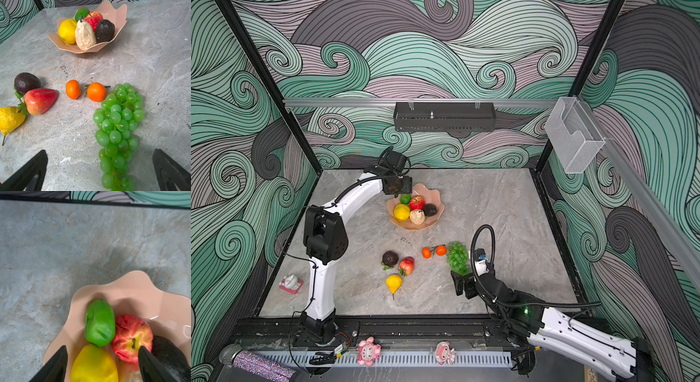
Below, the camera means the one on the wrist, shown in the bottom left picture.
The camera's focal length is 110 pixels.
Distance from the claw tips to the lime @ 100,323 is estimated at 5.5 cm.
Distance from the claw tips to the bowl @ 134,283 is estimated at 11.8 cm.
